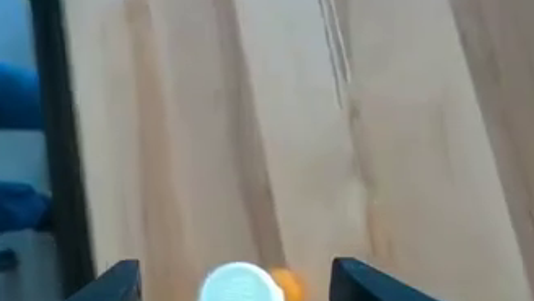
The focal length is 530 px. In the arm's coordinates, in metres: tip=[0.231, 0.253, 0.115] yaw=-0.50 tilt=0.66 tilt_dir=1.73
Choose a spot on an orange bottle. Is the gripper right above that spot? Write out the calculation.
Orange bottle: pixel (241, 300)
Where the gripper would land: (348, 273)
Error right in the picture ≈ -0.024 m
Error up in the picture ≈ -0.008 m
Picture right, in the arm's axes = (cos(yaw), sin(yaw)) = (cos(-0.50), sin(-0.50)) = (0.878, -0.479)
Picture up, in the arm's axes = (-sin(yaw), cos(yaw)) = (0.479, 0.878)
Move = error right · picture right + error up · picture up = -0.024 · (0.878, -0.479) + (-0.008) · (0.479, 0.878) = (-0.025, 0.004) m
Goal = tip + move = (0.231, 0.253) + (-0.025, 0.004) = (0.206, 0.257) m
Length of the move = √((-0.025)² + 0.004²) = 0.025 m
Lined up (within 0.02 m)? 0.025 ≥ 0.02, so no
